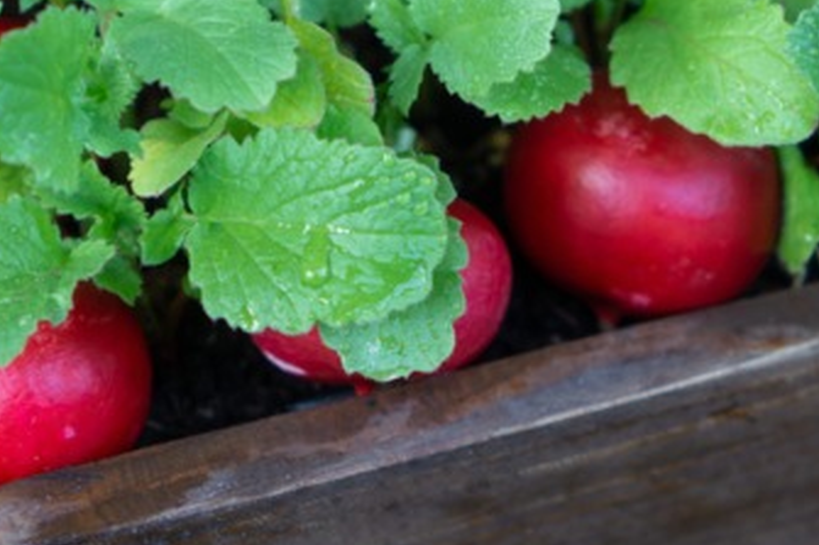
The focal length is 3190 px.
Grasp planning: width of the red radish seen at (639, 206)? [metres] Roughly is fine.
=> 0.04 metres
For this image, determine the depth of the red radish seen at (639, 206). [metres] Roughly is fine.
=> 0.48 metres
